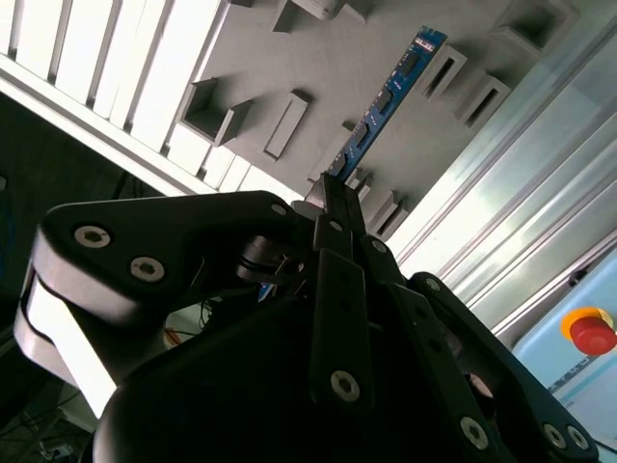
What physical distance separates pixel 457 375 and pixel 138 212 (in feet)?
0.253

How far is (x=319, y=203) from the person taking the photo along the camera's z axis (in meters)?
0.146

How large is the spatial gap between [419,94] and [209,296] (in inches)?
9.48

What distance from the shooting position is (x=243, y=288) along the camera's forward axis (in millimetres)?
108

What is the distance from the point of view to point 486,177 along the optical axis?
0.994 ft

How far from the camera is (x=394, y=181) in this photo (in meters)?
0.315

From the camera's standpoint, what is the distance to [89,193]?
138.1cm

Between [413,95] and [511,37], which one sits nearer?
[511,37]

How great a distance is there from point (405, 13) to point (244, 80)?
0.128m

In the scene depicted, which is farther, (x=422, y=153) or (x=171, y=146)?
(x=171, y=146)

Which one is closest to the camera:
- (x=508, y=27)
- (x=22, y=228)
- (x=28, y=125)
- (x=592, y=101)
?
(x=508, y=27)

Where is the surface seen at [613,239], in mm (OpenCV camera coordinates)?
(247, 8, 304)

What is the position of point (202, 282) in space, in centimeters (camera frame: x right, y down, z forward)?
(-2.7, 1.4, 10.0)

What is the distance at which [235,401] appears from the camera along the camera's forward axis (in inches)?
2.40

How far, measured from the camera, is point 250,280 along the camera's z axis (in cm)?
10.8

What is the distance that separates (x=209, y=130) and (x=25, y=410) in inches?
90.15

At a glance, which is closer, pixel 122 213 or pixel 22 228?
pixel 122 213

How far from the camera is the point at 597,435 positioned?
36.4 centimetres

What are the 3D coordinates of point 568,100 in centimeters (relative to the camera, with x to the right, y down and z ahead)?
(18.6, -9.1, 26.9)

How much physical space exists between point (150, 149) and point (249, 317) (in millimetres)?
320

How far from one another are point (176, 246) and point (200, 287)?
2.1 centimetres

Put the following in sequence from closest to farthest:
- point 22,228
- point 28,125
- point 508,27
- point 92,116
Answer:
point 508,27 → point 92,116 → point 28,125 → point 22,228

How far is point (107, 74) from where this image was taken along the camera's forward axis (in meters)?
0.329
